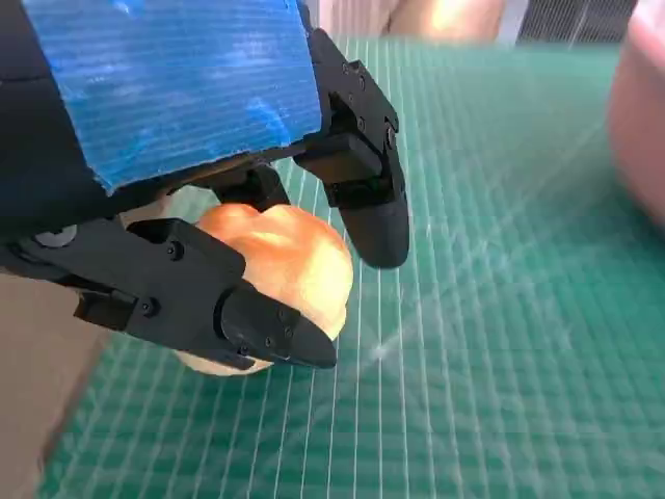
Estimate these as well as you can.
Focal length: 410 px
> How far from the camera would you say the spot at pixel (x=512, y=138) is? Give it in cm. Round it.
31 centimetres
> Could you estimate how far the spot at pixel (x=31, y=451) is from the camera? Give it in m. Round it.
0.15 metres
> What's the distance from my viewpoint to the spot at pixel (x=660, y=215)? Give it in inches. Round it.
8 inches
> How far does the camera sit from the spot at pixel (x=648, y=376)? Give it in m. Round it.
0.18 metres
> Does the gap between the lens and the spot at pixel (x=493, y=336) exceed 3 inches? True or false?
true
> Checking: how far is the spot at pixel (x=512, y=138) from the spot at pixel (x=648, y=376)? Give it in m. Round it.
0.19 metres
